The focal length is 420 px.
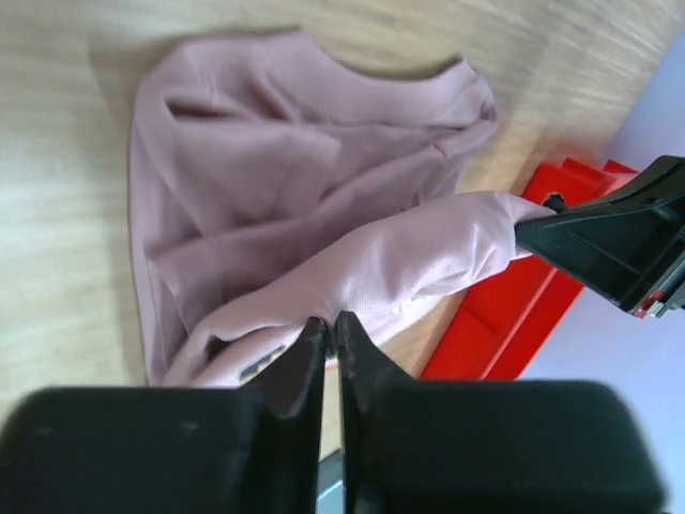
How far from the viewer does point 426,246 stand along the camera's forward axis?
21.3 cm

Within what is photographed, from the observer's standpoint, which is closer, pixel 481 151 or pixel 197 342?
pixel 197 342

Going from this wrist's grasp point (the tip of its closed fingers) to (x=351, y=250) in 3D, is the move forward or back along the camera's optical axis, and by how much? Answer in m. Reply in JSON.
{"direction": "forward", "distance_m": 0.044}

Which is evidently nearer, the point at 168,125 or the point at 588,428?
the point at 588,428

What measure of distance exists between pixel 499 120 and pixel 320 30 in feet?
0.685

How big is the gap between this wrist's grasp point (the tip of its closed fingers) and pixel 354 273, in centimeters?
4.4

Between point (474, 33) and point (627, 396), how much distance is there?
701 millimetres

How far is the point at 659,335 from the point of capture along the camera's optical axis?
0.651 meters

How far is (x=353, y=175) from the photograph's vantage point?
25.3cm

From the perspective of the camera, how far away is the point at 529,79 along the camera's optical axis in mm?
341

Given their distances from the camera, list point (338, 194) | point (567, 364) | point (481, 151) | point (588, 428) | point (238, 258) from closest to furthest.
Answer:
1. point (588, 428)
2. point (238, 258)
3. point (338, 194)
4. point (481, 151)
5. point (567, 364)

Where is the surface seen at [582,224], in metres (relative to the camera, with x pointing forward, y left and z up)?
(0.264, -0.151, 0.022)

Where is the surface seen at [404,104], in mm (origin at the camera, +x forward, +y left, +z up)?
(247, -36, 91)

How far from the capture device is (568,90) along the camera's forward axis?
1.320 ft

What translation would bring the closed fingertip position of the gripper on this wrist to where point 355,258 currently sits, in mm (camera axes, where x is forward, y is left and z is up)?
(43, -9, 19)

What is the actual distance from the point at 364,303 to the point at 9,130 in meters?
0.147

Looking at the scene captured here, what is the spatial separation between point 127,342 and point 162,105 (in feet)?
0.420

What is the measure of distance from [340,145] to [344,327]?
5.41 inches

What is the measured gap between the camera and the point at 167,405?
3.2 centimetres

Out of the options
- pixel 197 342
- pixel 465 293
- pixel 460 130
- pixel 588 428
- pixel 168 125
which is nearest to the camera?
pixel 588 428

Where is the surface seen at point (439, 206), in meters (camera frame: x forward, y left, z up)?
(0.234, -0.053, 0.030)

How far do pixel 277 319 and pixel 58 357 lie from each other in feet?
0.362

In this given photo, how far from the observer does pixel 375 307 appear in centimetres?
20.0

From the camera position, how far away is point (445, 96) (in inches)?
10.49

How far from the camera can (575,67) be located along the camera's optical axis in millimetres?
384

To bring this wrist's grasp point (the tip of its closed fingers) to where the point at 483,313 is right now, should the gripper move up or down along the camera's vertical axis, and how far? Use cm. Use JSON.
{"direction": "down", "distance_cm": 5.0}
